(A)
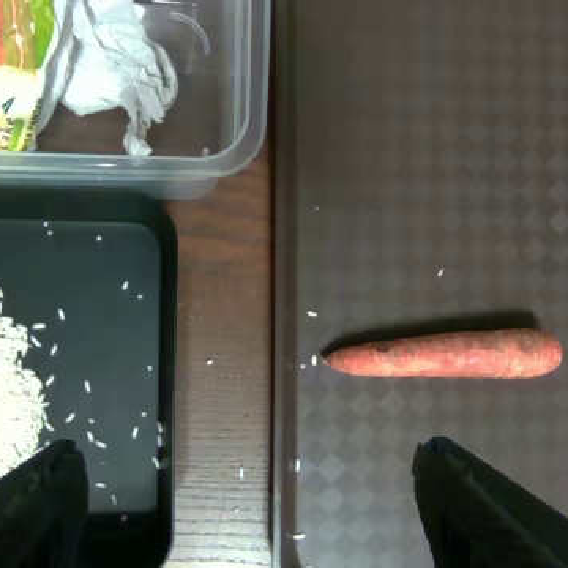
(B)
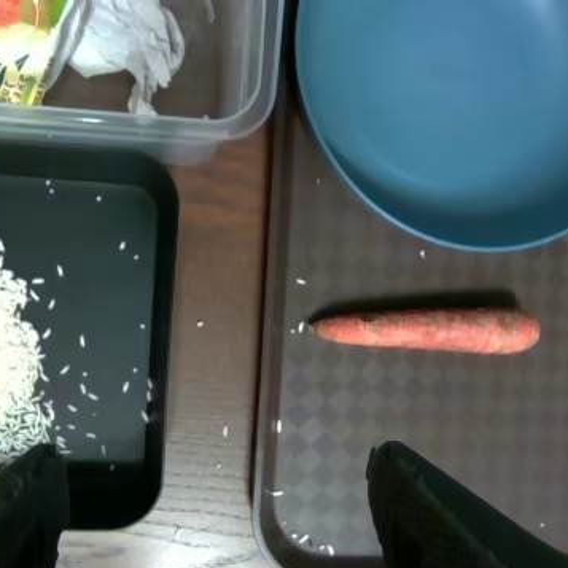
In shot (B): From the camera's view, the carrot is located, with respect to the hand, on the right.
